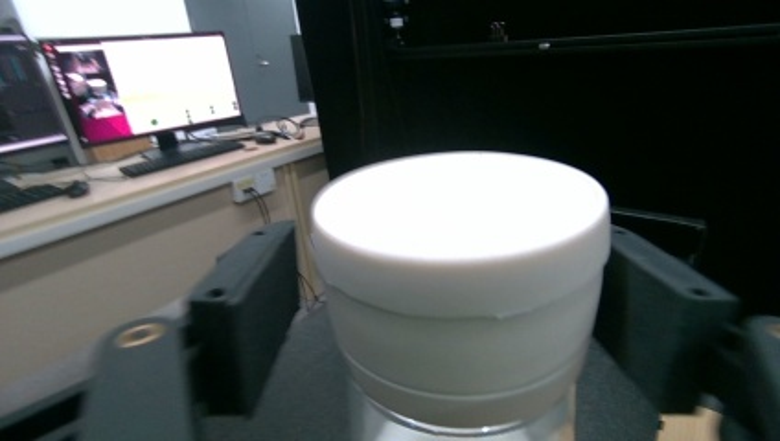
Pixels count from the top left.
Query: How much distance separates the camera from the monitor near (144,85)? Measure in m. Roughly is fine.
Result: 1.5 m
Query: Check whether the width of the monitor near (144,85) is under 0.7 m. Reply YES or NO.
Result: YES
